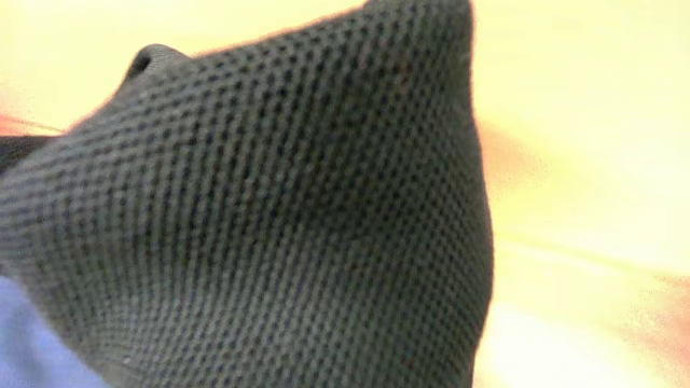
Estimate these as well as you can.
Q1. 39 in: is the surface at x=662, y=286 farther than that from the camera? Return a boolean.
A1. false

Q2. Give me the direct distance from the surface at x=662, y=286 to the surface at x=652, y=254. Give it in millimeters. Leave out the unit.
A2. 48

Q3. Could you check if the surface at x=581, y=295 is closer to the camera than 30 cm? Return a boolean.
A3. false

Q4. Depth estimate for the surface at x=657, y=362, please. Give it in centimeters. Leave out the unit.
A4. 42.7

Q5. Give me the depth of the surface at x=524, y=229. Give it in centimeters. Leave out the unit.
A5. 48.8

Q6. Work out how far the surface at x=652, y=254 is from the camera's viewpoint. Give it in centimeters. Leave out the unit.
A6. 47.8

